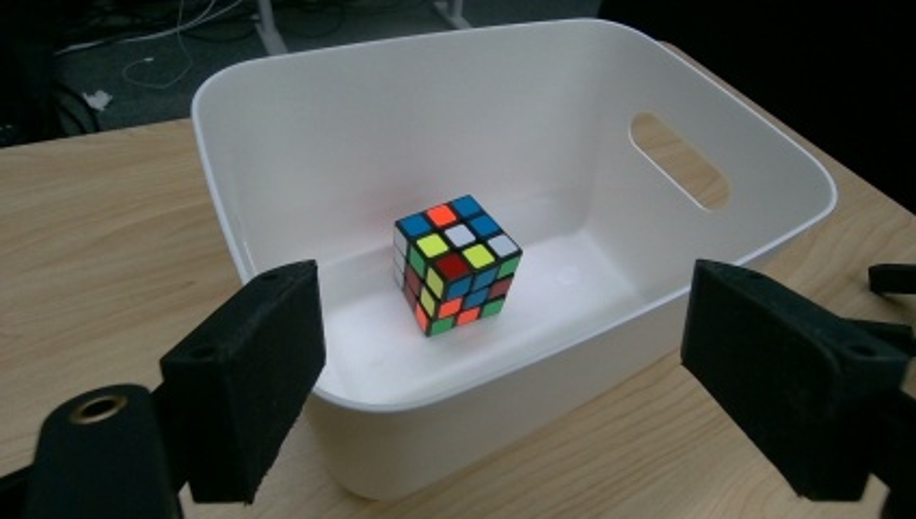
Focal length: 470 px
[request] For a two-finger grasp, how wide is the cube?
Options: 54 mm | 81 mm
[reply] 81 mm
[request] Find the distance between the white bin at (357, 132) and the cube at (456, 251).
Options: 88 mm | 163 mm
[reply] 88 mm
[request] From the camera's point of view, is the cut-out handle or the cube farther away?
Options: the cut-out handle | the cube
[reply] the cut-out handle
